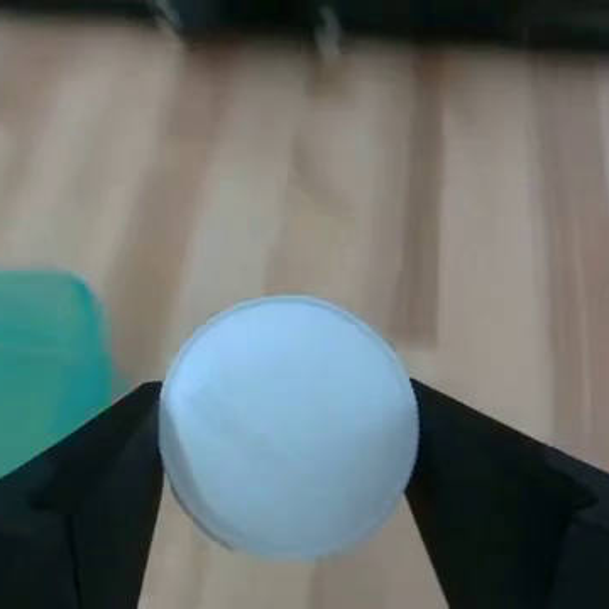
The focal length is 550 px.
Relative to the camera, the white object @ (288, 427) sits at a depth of 9 cm.
